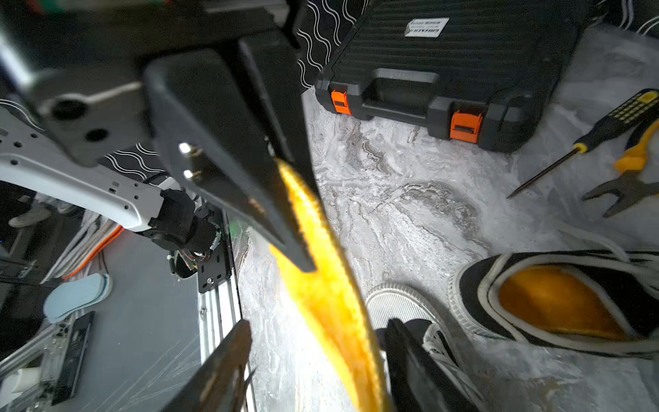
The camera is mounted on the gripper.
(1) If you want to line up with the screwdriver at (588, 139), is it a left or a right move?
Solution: To line up with the screwdriver at (588, 139), the gripper must shift right.
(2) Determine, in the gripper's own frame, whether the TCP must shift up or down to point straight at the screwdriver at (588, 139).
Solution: In the end effector's frame, pointing straight at the screwdriver at (588, 139) requires the gripper to move up.
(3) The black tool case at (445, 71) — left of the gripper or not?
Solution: No.
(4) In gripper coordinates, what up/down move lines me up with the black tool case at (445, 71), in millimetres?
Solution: In the end effector's frame, the vertical correction needed to align with the black tool case at (445, 71) is 96mm up.
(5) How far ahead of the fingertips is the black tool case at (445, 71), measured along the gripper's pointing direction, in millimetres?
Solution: Along the tool axis, the black tool case at (445, 71) sits beyond the tool tip by 327mm.
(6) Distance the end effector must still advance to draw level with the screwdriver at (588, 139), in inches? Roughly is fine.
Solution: Moving straight along its axis, the tool tip reaches the level of the screwdriver at (588, 139) after 9in.
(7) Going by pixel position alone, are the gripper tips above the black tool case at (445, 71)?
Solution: No.
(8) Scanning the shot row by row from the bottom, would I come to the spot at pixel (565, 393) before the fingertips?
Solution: Yes.
